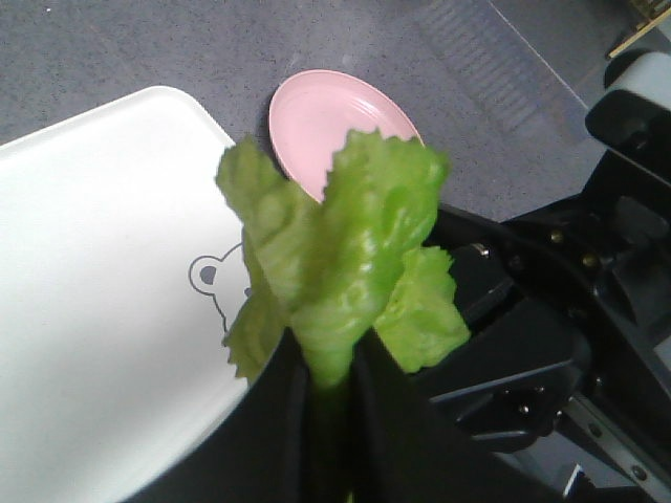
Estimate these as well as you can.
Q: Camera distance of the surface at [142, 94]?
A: About 48.0 centimeters from the camera.
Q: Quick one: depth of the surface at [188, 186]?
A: Looks like 46.2 centimeters.
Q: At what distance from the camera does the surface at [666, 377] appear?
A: About 15.2 centimeters.
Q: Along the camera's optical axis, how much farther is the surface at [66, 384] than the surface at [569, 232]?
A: Roughly 18.6 centimeters farther from the camera.
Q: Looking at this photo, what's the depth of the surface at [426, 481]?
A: Depth: 6.2 centimeters.
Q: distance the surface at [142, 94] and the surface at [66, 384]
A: It's about 26.2 centimeters.
